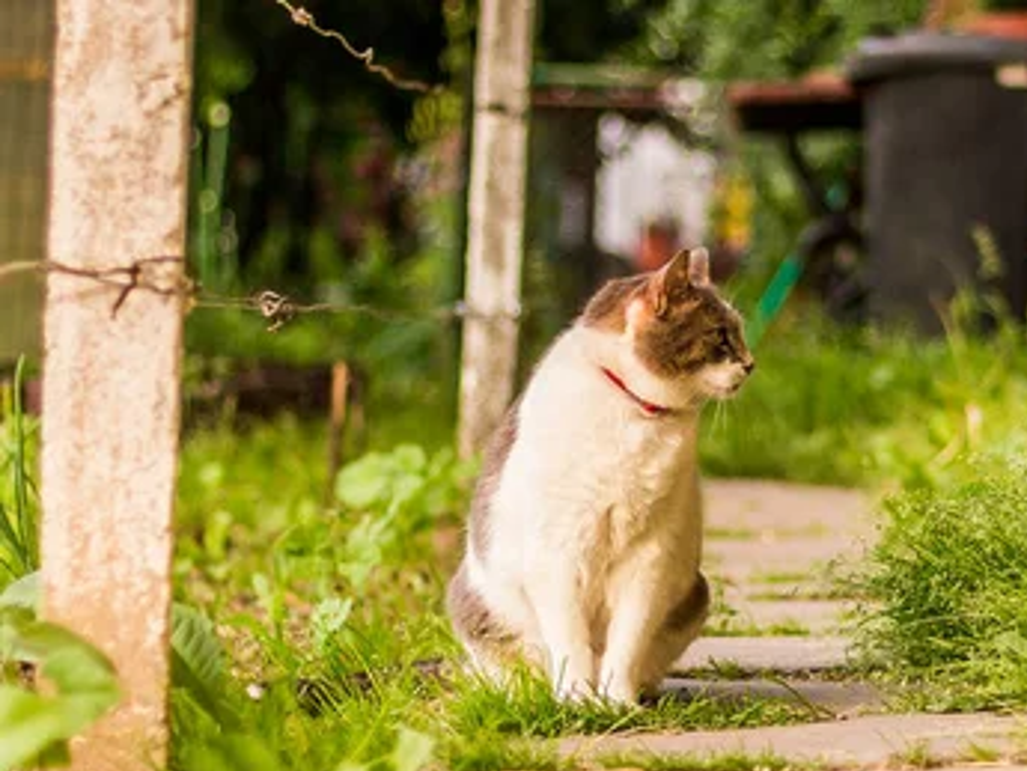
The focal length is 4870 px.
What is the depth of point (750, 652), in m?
8.633
